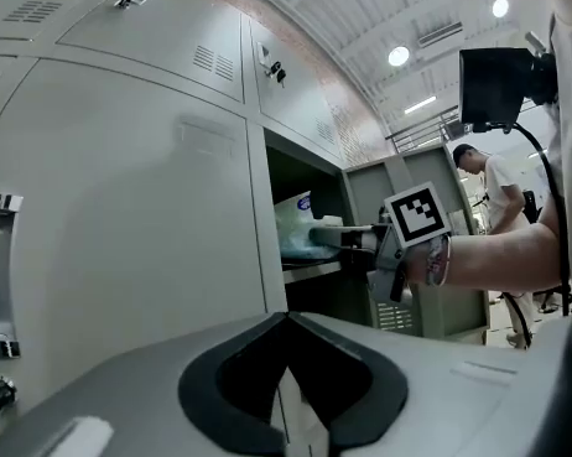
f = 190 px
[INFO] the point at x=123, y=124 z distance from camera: 118 millimetres.
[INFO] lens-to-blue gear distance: Not in view.
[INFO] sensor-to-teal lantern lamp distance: Not found.
